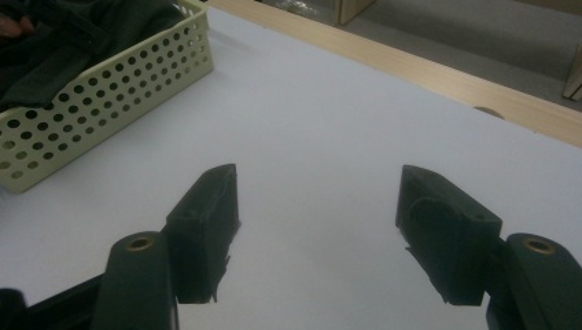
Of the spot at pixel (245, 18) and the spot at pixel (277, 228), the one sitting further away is the spot at pixel (245, 18).
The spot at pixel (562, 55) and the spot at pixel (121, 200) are 214.0 centimetres apart.
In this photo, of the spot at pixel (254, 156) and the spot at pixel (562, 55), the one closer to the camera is the spot at pixel (254, 156).
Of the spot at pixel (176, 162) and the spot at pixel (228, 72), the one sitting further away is the spot at pixel (228, 72).
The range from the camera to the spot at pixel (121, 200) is 29.3 centimetres.
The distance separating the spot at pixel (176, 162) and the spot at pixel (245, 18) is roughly 35.4 centimetres.
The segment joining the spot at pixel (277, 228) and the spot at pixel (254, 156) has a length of 9.0 centimetres.
